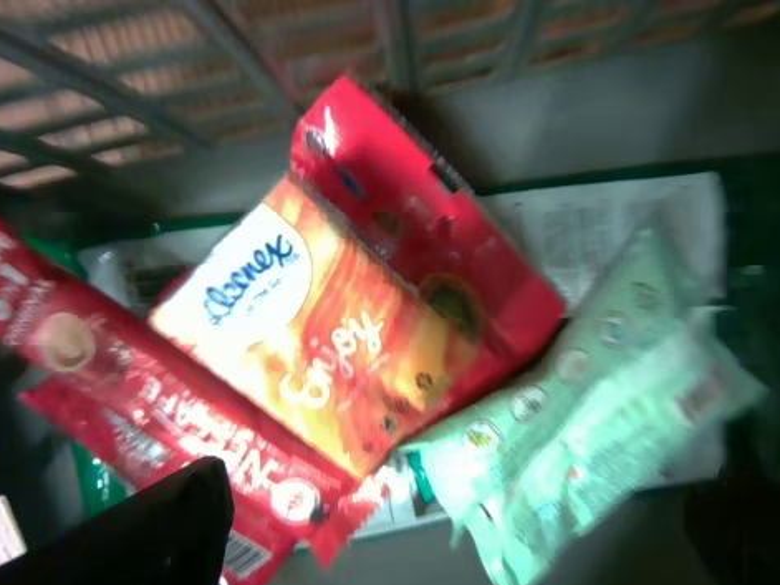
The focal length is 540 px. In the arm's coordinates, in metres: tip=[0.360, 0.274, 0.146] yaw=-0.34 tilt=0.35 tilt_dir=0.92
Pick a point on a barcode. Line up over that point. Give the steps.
Barcode: pixel (247, 555)
Going straight down, the gripper lands at: (439, 388)
Gap right in the picture: about -0.066 m
Gap up in the picture: about -0.069 m
Picture right, in the arm's axes = (cos(yaw), sin(yaw)) = (cos(-0.34), sin(-0.34)) = (0.943, -0.333)
Picture up, in the arm's axes = (-sin(yaw), cos(yaw)) = (0.333, 0.943)
Move = gap right * picture right + gap up * picture up = -0.066 * (0.943, -0.333) + (-0.069) * (0.333, 0.943) = (-0.085, -0.043) m
New position = tip + move = (0.360, 0.274) + (-0.085, -0.043) = (0.275, 0.231) m
Distance to move = sqrt((-0.085)^2 + (-0.043)^2) = 0.095 m
Lined up already (within 0.02 m)? 0.095 >= 0.02, so no
